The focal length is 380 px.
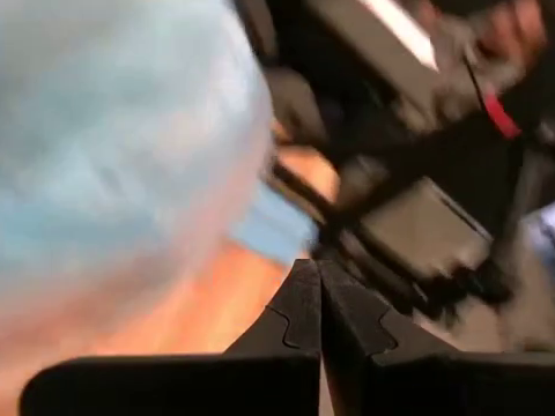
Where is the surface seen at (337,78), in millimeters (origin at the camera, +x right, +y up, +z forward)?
(129, 281, 808)

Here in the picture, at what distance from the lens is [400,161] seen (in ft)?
1.54

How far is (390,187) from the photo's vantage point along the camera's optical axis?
496 millimetres

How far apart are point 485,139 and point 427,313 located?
36.1cm

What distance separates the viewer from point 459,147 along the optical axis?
42.7 cm

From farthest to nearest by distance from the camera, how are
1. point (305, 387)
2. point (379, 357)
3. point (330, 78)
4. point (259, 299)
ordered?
point (330, 78)
point (259, 299)
point (379, 357)
point (305, 387)

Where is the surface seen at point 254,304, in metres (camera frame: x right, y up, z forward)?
(-0.028, -0.121, 0.471)

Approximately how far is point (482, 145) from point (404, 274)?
0.979 feet

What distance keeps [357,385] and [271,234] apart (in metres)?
0.46

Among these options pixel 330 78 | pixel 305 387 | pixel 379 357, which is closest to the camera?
pixel 305 387

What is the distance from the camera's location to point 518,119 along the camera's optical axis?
398 millimetres

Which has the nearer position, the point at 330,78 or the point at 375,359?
the point at 375,359

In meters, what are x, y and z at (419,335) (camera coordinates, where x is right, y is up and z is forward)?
(0.024, -0.022, 0.062)

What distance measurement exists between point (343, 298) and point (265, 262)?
0.44 metres

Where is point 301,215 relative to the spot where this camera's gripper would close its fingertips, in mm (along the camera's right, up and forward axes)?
(23, 9, 447)

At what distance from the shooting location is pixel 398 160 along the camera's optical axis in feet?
1.54

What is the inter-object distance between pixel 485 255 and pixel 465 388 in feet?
2.09

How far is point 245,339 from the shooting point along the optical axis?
61 millimetres

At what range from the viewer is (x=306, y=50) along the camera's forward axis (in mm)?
795

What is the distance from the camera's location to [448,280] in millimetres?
619

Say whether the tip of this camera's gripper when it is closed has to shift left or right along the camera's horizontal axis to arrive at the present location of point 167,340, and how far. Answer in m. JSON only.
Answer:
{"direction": "left", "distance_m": 0.126}

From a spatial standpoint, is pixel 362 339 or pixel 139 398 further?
pixel 362 339

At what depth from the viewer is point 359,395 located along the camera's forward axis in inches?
2.57

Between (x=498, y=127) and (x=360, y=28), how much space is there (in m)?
0.49

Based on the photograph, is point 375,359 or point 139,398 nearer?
point 139,398

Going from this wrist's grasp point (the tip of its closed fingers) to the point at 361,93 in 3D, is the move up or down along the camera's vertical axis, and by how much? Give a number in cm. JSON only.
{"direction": "up", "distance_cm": 26.8}

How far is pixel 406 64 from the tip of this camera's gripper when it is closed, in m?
0.86
